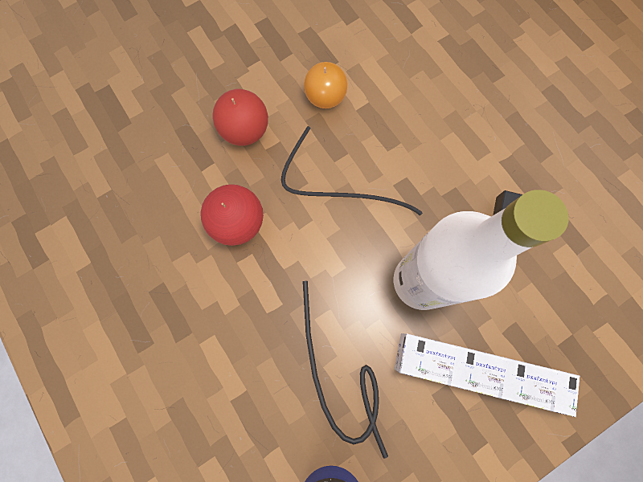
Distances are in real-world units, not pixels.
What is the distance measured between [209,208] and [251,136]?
0.393 ft

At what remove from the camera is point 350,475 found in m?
0.456

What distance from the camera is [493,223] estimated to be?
0.250 metres

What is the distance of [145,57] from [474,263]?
581 millimetres

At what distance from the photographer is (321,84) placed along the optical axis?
1.710 feet

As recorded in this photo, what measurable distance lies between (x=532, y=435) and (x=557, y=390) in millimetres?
71

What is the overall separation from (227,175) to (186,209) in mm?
74

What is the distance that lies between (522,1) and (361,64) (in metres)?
0.273

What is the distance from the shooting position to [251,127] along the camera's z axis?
0.510 meters

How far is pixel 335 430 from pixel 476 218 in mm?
315

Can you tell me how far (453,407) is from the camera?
0.476 metres

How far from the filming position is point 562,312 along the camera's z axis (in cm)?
49.7

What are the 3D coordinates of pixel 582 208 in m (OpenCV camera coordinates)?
(0.353, -0.044, 0.527)

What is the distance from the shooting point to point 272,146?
0.561 meters

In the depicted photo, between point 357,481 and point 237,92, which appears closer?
point 357,481

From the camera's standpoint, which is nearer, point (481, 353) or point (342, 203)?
point (481, 353)

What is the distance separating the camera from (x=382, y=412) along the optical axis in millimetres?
478

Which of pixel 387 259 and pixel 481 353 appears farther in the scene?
pixel 387 259

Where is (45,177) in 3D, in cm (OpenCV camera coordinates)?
(-39.8, -9.1, 56.2)

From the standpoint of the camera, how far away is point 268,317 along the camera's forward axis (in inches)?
19.97

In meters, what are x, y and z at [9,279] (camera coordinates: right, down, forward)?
(-0.425, 0.052, 0.530)
